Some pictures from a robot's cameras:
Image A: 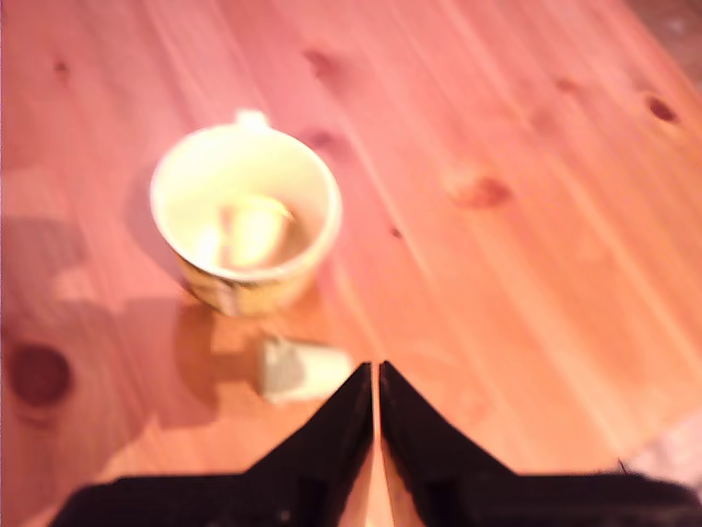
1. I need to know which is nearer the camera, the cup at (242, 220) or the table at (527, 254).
the cup
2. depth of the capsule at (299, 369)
251 millimeters
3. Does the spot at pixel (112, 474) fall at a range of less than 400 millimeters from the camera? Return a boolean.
true
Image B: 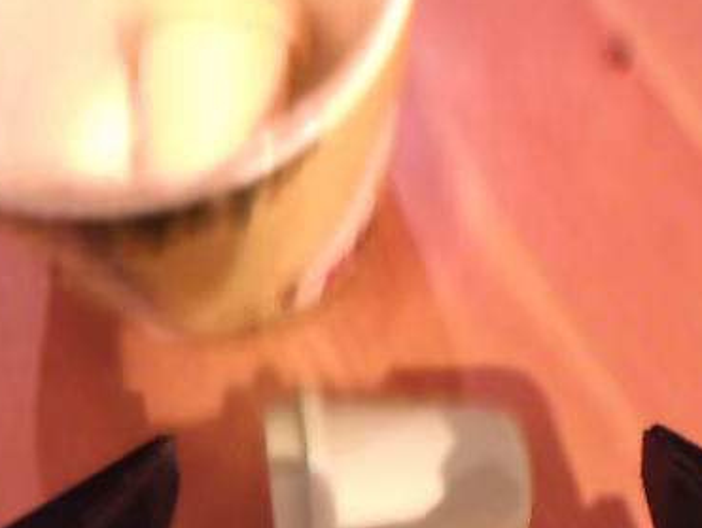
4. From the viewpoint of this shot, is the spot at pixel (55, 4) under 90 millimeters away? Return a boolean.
false
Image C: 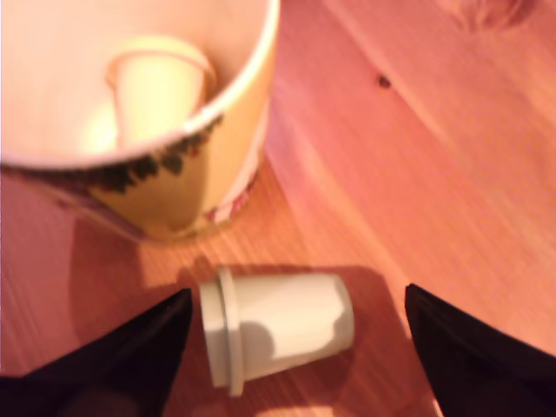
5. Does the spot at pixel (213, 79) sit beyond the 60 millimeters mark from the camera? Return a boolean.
true
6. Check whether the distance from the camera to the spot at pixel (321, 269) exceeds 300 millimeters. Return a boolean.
false
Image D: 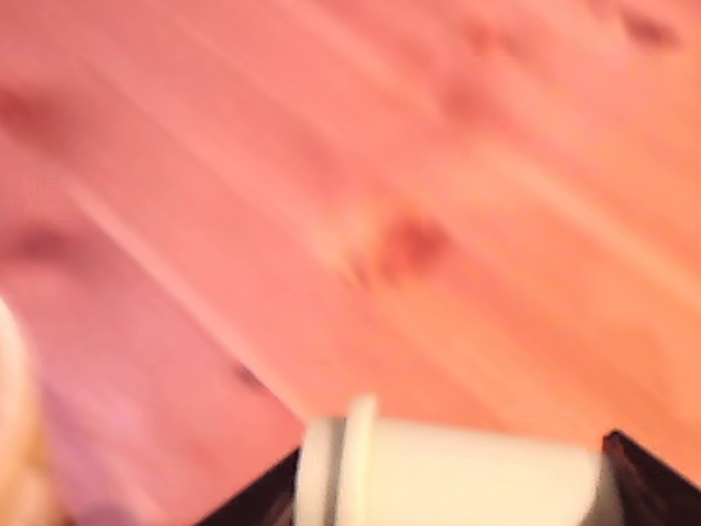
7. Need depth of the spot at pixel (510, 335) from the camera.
285 millimeters
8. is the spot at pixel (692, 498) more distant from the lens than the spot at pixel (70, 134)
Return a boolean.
false
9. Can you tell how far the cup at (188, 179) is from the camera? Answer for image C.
89 millimeters
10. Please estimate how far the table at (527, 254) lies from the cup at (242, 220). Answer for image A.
190 millimeters
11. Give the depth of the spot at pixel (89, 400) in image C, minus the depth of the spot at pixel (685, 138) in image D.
-282 millimeters
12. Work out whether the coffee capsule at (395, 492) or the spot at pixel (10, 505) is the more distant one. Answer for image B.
the spot at pixel (10, 505)
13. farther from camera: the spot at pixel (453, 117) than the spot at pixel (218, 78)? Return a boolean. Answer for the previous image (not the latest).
true
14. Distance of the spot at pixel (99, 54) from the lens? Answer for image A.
342 millimeters
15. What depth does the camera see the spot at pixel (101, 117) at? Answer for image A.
323 millimeters
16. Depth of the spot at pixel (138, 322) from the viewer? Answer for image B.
174 millimeters
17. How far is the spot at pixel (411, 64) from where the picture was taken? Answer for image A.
388 millimeters
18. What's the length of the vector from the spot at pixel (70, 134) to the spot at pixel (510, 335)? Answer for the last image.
180 millimeters
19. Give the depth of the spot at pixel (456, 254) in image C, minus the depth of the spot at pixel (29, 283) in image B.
-39 millimeters
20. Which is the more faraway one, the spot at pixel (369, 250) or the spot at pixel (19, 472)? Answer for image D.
the spot at pixel (369, 250)
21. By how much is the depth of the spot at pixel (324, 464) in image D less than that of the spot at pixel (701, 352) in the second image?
58 millimeters
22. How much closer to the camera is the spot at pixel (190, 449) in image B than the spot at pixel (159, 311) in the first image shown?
108 millimeters
